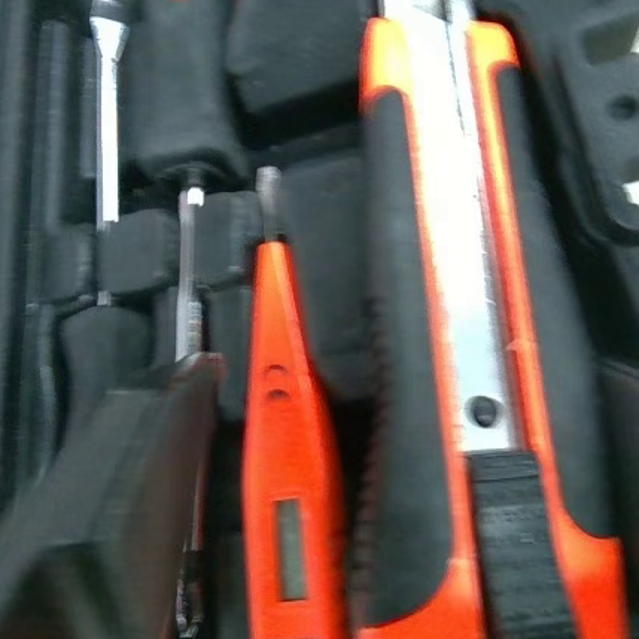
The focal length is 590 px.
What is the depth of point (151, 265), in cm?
12.2
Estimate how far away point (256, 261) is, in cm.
11.7
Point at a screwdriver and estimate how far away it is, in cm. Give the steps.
Location: (291, 466)
Endpoints: (245, 424), (329, 422)
Size in pixels = √((329 − 245)² + (424 − 422)²) = 84 px
Physical size ≈ 1.6 cm
Depth = focal length × physical size ÷ size in pixels = 590 × 1.6 ÷ 84 = 11.2 cm
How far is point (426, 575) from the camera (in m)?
0.07
